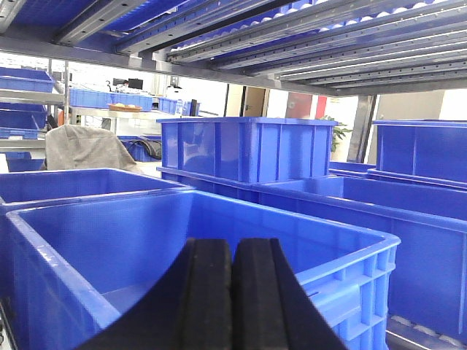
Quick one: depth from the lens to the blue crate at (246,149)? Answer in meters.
0.819 m

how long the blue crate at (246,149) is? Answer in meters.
0.482 m

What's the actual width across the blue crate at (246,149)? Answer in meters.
0.147 m

